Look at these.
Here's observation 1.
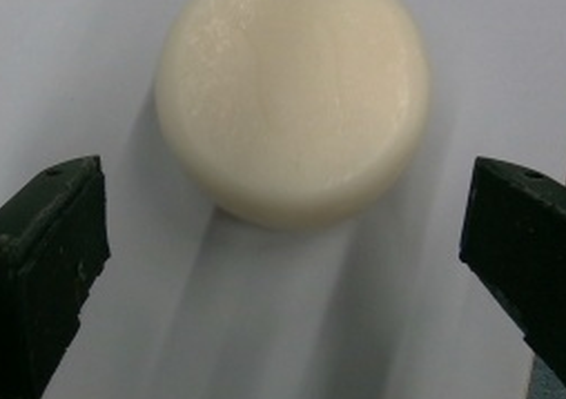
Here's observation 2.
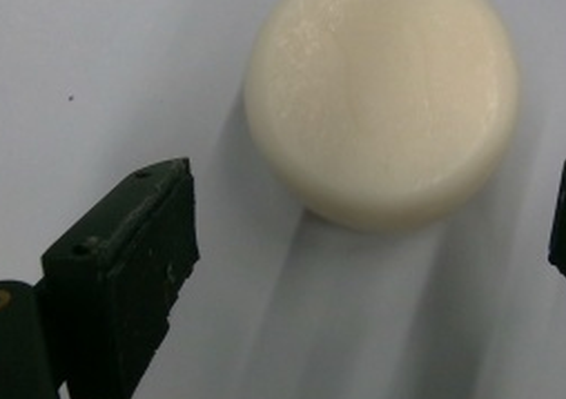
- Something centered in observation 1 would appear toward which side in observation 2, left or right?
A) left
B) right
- B
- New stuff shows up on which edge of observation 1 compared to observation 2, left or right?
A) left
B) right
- B
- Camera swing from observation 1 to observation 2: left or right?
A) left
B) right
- A
